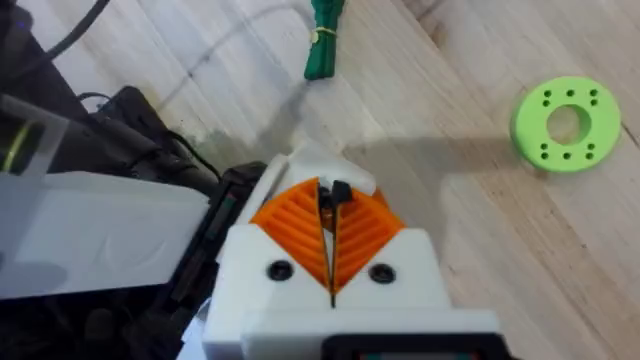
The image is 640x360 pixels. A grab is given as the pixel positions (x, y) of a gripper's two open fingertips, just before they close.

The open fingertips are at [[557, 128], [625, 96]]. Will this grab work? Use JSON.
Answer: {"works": true}

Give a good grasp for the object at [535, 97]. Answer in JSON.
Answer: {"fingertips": [[559, 128], [564, 181]]}

